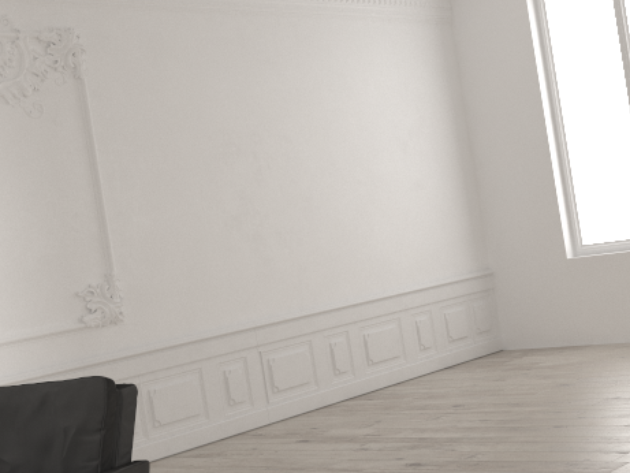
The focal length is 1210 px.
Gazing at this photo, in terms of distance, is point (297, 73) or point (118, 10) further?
point (297, 73)

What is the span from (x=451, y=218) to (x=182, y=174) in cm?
332

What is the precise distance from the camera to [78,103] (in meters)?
8.54

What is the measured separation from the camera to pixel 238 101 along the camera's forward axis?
9.66 m

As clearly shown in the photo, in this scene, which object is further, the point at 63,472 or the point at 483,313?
the point at 483,313

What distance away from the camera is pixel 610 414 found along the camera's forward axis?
7.55 meters

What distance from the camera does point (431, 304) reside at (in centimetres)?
1113

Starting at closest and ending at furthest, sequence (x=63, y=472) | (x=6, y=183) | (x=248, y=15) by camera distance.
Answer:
(x=63, y=472) < (x=6, y=183) < (x=248, y=15)

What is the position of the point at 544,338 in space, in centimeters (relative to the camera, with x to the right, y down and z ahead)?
(221, 98, 1154)

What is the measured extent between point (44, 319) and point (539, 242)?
518 cm

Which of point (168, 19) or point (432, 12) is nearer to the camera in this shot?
point (168, 19)

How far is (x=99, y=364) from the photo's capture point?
838 cm

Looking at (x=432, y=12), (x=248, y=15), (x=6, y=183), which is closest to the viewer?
(x=6, y=183)

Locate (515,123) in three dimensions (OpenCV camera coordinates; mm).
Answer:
(1929, -1082, 11500)

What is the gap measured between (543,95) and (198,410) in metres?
4.60

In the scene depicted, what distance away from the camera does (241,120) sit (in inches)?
380

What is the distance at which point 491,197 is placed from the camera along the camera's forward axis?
1178 centimetres

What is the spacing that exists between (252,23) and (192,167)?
1.43 meters

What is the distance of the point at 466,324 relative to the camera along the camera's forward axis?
452 inches

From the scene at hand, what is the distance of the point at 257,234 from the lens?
9645mm

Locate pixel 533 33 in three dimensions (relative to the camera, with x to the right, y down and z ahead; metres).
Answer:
(2.06, -1.92, 11.30)

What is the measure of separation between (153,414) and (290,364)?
1.42 m

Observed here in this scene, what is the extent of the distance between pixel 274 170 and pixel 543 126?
9.55 feet
